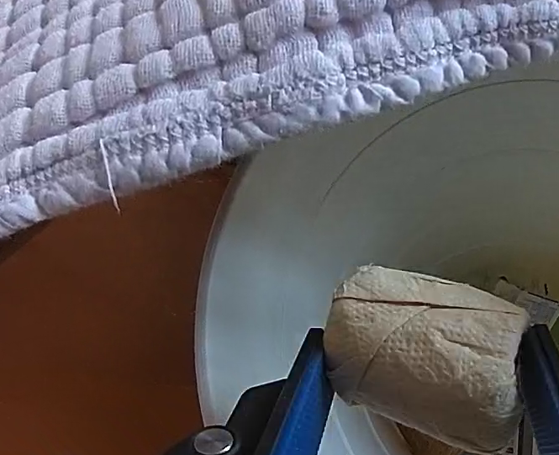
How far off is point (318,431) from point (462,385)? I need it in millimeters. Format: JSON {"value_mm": 31}
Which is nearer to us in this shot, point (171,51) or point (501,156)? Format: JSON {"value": "point (171,51)"}
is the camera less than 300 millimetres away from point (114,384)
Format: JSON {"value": false}
